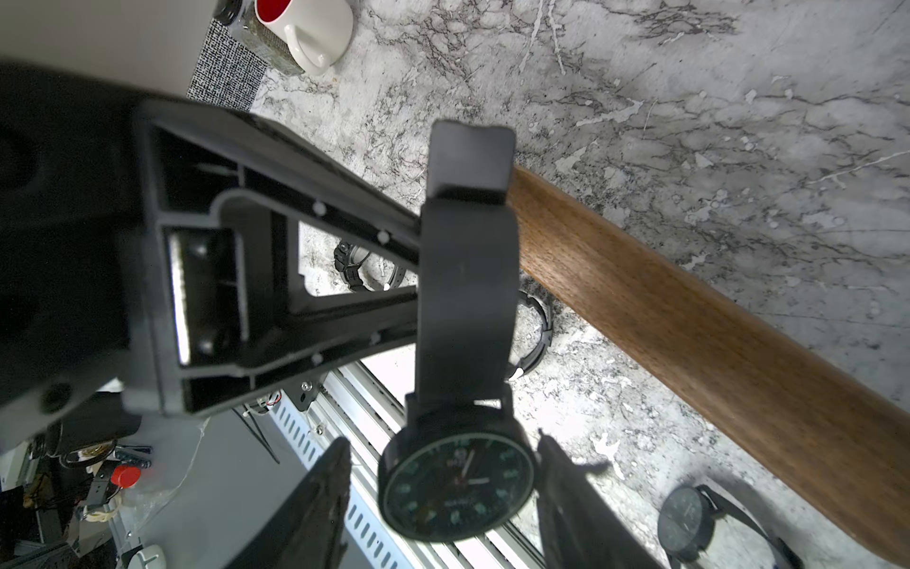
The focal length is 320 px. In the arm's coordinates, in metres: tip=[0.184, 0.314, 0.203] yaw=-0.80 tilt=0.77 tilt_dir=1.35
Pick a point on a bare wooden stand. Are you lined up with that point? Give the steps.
Bare wooden stand: pixel (689, 334)
Spot straight below the gripper: (445, 457)
Error right in the image ≈ 0.079 m
Error up in the image ≈ 0.034 m
Image right, in the arm's axes = (cos(yaw), sin(yaw)) = (cos(-0.80), sin(-0.80)) = (0.697, -0.717)
Image up, in the arm's axes = (-sin(yaw), cos(yaw)) = (0.717, 0.697)
Move = error right × image right + error up × image up = 0.079 × (0.697, -0.717) + 0.034 × (0.717, 0.697) = (0.079, -0.033) m
Goal = tip + move = (0.184, 0.314) + (0.079, -0.033) = (0.263, 0.281) m
Distance to move = √(0.079² + (-0.033)²) = 0.086 m
Lined up (within 0.02 m)? 0.086 ≥ 0.02, so no
